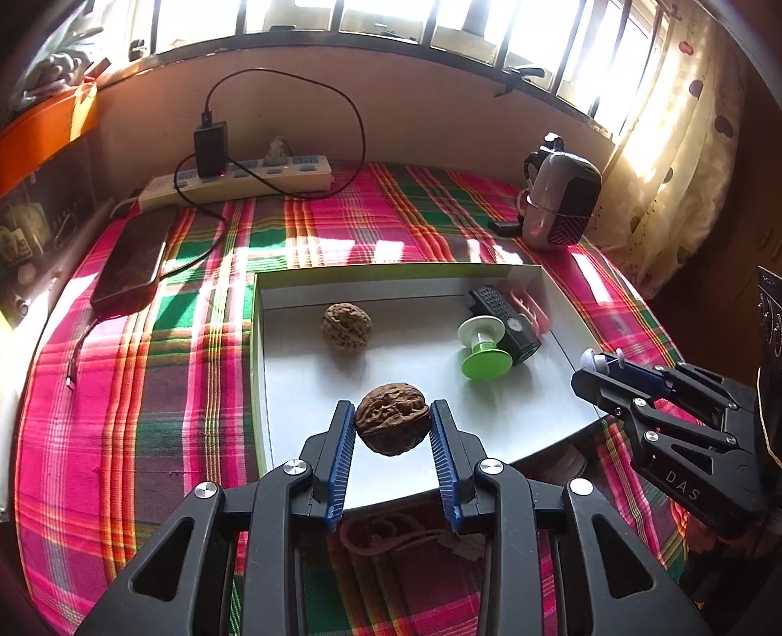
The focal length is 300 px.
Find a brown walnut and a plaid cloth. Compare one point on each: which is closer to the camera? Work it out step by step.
Brown walnut: pixel (392, 418), depth ≈ 10.9 cm
Plaid cloth: pixel (147, 391), depth ≈ 14.6 cm
Compare the depths: 10.9 < 14.6
Closer: brown walnut
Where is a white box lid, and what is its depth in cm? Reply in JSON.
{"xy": [562, 303], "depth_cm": 23.0}
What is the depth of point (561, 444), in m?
0.148
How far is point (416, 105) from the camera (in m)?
0.377
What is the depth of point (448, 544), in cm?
12.4
